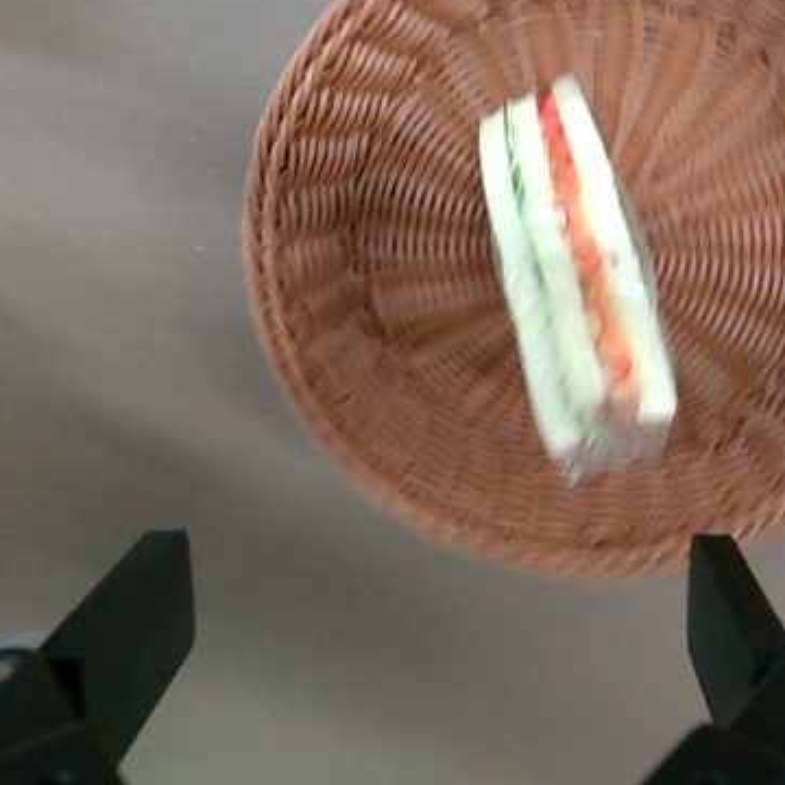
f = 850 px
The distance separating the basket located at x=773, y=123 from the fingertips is 26.6 centimeters.
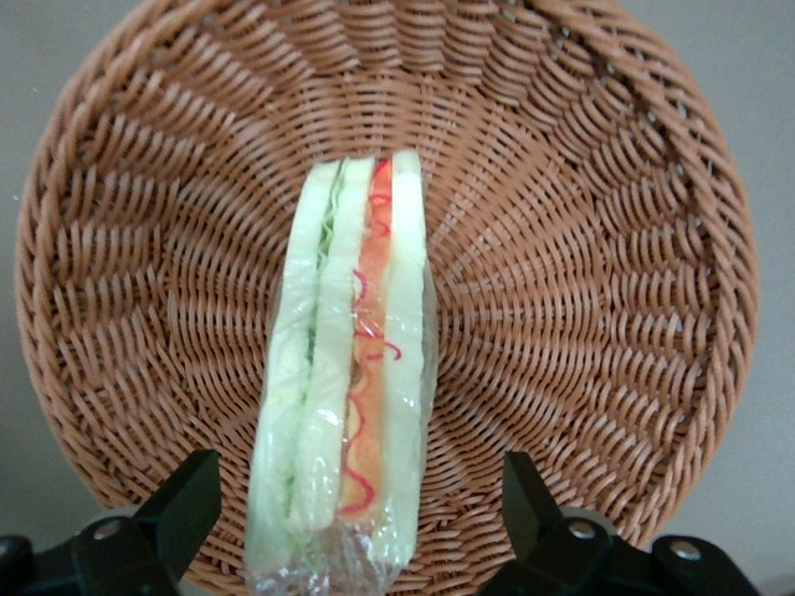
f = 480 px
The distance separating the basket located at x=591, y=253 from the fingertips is 13.7 centimeters.
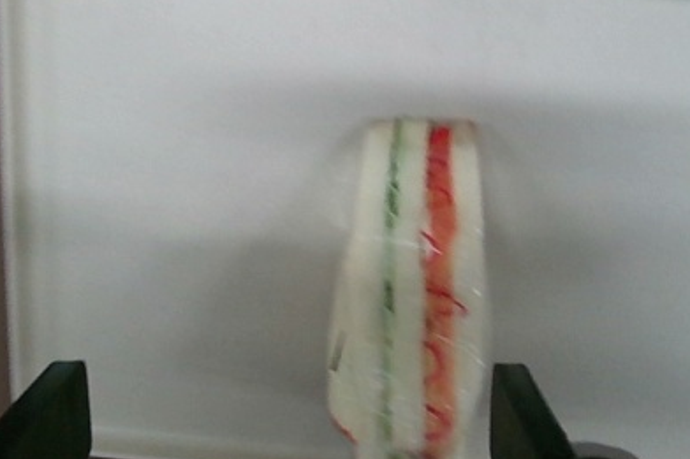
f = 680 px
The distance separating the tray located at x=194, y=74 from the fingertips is 17.3 centimeters.
